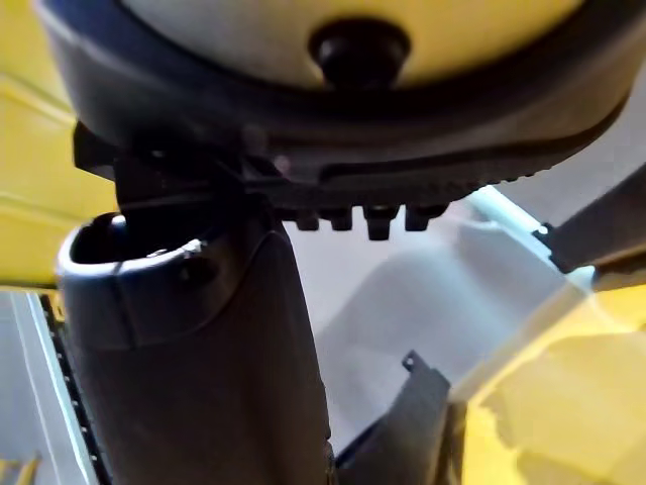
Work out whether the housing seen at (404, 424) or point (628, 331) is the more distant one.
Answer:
point (628, 331)
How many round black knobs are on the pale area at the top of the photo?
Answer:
There is one round black knob there.
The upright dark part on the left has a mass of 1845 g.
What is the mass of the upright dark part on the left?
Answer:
Its mass is 1845 g.
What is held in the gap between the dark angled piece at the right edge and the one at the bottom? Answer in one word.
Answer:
Nothing
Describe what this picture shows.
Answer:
It is a close-up of dark, smooth equipment parts, including a rounded one at the top and an upright one with an open top at the left, against a pale grey and yellow background.
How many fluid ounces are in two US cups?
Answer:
16 fluid ounces
